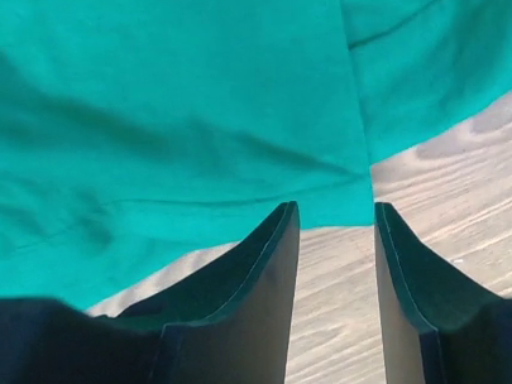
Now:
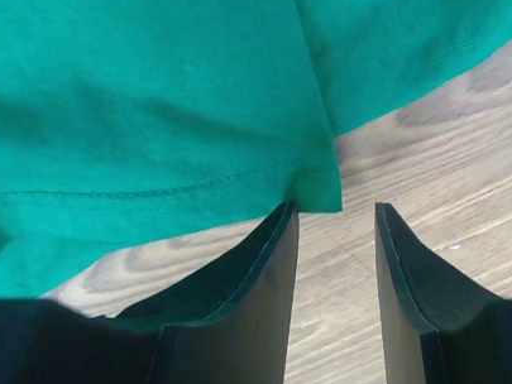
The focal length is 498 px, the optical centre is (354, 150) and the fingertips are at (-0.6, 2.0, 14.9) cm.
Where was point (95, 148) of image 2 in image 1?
[197, 167]
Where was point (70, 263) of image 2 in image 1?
[154, 260]
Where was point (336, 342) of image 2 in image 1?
[356, 346]
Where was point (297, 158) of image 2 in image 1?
[343, 180]
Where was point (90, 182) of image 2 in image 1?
[189, 193]
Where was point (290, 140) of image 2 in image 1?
[338, 166]
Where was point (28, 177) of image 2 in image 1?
[146, 187]
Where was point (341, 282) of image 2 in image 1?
[365, 289]
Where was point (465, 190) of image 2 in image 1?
[468, 211]
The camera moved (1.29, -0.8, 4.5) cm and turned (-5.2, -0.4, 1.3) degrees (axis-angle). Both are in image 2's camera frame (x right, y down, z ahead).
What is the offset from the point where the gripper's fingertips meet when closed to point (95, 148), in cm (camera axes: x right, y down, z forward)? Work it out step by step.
Same point in image 1: (197, 167)
Lens distortion: small
With the camera's turn undone = (197, 167) rotated by (5.2, 0.4, -1.3) degrees = (201, 125)
Shift in x = 201 − 95 = 106 px
Pixels from centre = 201 − 354 = -153 px
Depth = (focal length × move right − pixels from centre × move ahead) / shift = (498 × 1.29 − (-153) × 4.5) / 106 = (642.42 − (-688.5)) / 106 = 1330.92 / 106 = 12.6 cm
Right of the camera = (x − centre x) × depth / focal length = (95 − 354) × 12.6 / 498 = -6.6 cm
Down from the camera = (y − centre y) × depth / focal length = (148 − 150) × 12.6 / 498 = -0.1 cm
Offset = (right, down, depth) − fingertips = (-6.6, -0.1, 12.6) − (-0.6, 2.0, 14.9) = (-6.0, -2.1, -2.3) cm
Between the fingers? no
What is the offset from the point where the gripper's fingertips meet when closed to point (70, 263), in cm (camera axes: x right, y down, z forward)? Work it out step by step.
Same point in image 1: (154, 260)
Lens distortion: small
With the camera's turn undone = (154, 260) rotated by (5.2, 0.4, -1.3) degrees = (163, 218)
Shift in x = 163 − 70 = 93 px
Pixels from centre = 163 − 354 = -191 px
Depth = (focal length × move right − pixels from centre × move ahead) / shift = (498 × 1.29 − (-191) × 4.5) / 93 = (642.42 − (-859.5)) / 93 = 1501.92 / 93 = 16.1 cm
Right of the camera = (x − centre x) × depth / focal length = (70 − 354) × 16.1 / 498 = -9.2 cm
Down from the camera = (y − centre y) × depth / focal length = (263 − 150) × 16.1 / 498 = 3.7 cm
Offset = (right, down, depth) − fingertips = (-9.2, 3.7, 16.1) − (-0.6, 2.0, 14.9) = (-8.6, 1.7, 1.2) cm
Between the fingers? no
